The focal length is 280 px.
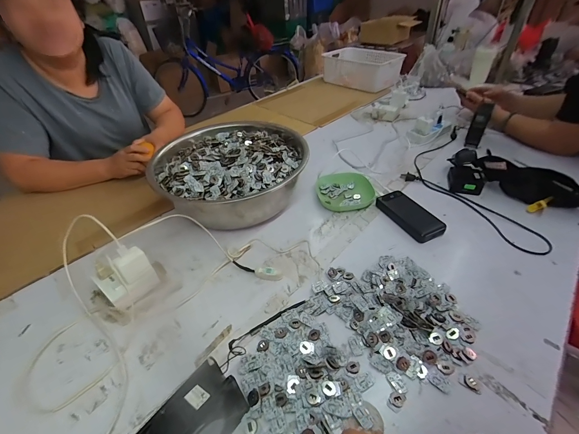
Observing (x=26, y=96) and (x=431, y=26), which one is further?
(x=431, y=26)

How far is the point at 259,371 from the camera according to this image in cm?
41.6

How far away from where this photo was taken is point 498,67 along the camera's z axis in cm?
146.2

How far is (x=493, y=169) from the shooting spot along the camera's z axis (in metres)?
0.713

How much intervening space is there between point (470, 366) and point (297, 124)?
0.986m

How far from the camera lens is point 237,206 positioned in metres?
0.596

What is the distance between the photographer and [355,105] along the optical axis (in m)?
1.297

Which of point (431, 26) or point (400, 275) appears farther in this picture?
point (431, 26)

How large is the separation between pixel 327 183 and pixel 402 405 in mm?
528

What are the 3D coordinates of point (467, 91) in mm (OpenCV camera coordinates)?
(655, -462, 1029)

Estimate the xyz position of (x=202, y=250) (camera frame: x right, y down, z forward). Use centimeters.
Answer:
(-19.9, 7.6, 63.8)

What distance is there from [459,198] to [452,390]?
0.482m

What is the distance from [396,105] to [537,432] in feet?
3.360

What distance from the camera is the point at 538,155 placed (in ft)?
3.069

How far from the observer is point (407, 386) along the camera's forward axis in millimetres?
398

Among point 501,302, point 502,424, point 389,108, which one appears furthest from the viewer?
point 389,108

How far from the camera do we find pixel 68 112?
854 mm

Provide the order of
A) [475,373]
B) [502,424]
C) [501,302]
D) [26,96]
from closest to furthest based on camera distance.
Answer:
[502,424], [475,373], [501,302], [26,96]

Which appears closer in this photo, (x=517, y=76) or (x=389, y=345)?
(x=389, y=345)

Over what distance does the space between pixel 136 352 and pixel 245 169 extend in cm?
39.1

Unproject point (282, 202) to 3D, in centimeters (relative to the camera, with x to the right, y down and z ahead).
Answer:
(-1.8, -3.5, 67.0)

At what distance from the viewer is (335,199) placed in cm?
72.5

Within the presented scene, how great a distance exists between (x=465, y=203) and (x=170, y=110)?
988mm
